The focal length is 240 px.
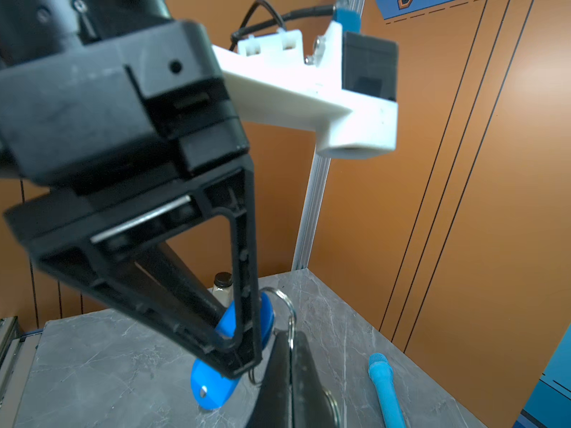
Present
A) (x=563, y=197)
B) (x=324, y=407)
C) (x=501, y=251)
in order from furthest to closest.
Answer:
(x=501, y=251) → (x=563, y=197) → (x=324, y=407)

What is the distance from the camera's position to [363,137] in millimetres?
100

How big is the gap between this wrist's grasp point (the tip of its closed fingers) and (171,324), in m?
0.044

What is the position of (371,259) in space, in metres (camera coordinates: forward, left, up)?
(0.679, -0.244, -0.119)

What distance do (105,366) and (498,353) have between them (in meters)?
0.730

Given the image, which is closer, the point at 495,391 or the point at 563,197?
the point at 563,197

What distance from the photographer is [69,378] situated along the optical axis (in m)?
0.417

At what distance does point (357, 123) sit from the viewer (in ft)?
0.324

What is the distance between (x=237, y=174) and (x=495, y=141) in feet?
1.880

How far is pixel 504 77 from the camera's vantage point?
1.423 ft

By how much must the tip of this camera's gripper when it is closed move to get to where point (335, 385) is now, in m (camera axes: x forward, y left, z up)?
(0.399, -0.102, -0.277)

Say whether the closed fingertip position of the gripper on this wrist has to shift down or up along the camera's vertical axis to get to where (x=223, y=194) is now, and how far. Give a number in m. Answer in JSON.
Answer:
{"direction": "up", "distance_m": 0.054}

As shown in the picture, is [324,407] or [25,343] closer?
[324,407]

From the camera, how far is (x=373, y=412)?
458 mm

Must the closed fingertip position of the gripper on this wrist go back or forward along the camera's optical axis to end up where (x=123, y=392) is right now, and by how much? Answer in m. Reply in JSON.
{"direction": "forward", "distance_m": 0.318}

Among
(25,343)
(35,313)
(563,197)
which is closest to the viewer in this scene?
(563,197)

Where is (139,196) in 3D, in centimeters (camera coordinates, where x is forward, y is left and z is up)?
(6.8, 4.1, 0.5)

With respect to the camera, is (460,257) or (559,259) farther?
(460,257)

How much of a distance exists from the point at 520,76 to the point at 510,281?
350 mm

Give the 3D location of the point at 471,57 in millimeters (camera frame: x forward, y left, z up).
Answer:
(474, -381, 301)

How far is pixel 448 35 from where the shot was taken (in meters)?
0.506

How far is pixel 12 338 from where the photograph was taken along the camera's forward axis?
48.5 centimetres

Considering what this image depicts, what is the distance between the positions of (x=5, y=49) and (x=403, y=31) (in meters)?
0.749

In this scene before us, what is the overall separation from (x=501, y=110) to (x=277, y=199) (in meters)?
0.564

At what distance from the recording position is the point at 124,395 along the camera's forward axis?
411 millimetres

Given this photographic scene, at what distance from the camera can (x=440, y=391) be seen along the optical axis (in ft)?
1.724
